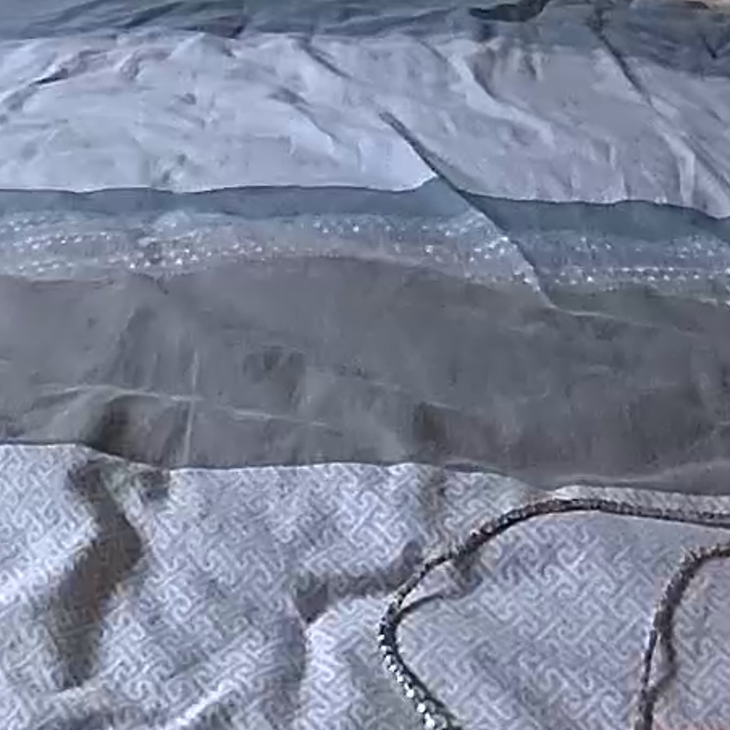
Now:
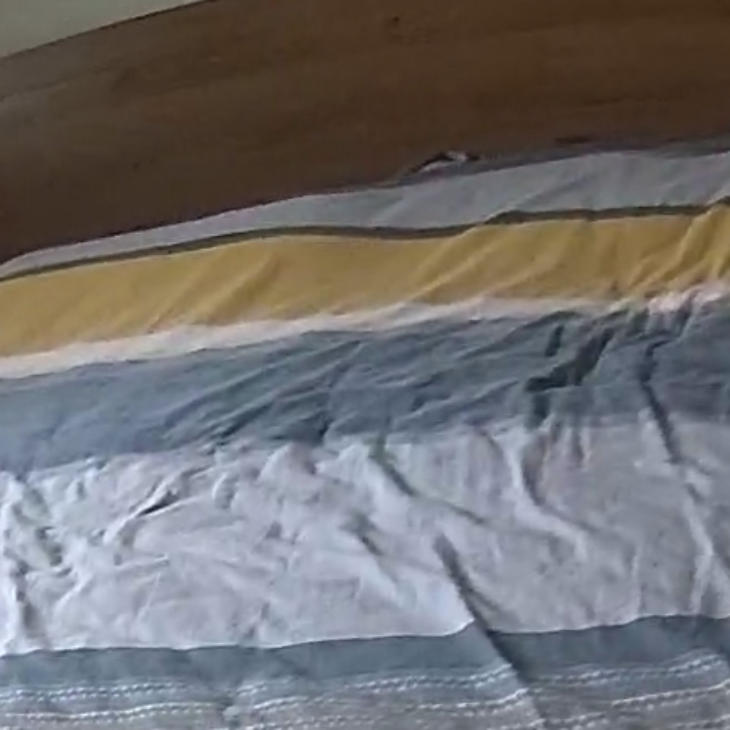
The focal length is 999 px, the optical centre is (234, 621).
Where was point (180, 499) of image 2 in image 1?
[76, 74]
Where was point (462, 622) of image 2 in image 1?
[420, 179]
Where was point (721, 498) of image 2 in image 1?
[693, 126]
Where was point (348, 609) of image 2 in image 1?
[280, 161]
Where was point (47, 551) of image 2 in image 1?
out of view
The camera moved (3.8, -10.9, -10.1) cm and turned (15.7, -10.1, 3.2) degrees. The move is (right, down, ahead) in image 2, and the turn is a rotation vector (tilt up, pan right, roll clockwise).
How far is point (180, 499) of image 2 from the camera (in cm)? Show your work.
Match in image 1: (76, 74)
Lens distortion: too large to triangulate
Depth by eye ≈ 88.6 cm
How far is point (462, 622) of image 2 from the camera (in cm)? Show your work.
Match in image 1: (420, 179)
Lens distortion: too large to triangulate
Depth by eye ≈ 62.4 cm
